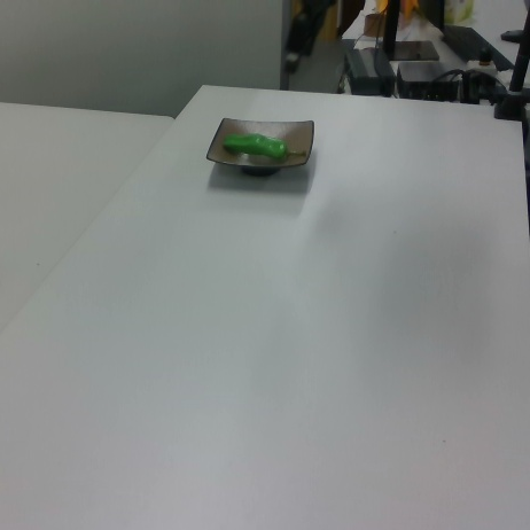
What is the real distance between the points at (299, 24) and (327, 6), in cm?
5.8
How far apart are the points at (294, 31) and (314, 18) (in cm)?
5.6
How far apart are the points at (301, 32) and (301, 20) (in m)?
0.020
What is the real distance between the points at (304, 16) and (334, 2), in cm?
5.7
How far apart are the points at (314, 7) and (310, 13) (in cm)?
1.1
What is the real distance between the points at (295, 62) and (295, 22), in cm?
7.3
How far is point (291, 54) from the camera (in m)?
1.206
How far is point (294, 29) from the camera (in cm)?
116.6
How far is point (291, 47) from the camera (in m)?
1.183
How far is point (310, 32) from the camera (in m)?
1.193
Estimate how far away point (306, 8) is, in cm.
117.0
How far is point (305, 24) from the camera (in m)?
1.155
